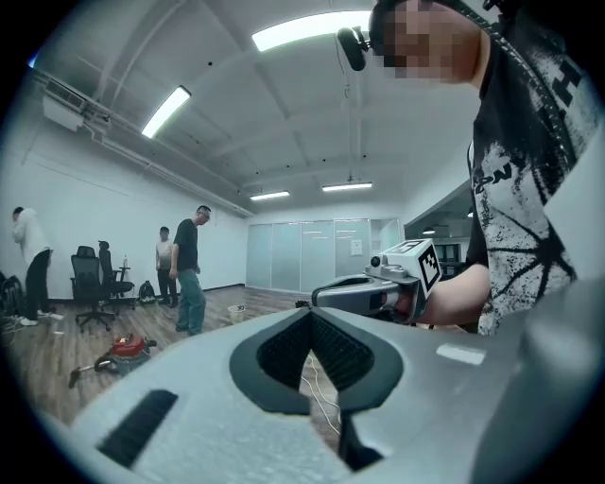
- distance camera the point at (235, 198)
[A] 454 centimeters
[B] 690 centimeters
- [A]
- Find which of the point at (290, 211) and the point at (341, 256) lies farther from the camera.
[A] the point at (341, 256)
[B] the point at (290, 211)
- [B]
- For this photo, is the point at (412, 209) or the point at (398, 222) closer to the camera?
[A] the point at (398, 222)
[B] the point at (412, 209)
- [B]
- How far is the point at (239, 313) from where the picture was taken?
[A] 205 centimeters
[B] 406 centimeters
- [A]
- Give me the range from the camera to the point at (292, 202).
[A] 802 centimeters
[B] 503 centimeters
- [B]
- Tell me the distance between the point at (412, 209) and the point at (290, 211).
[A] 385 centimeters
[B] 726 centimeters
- [A]
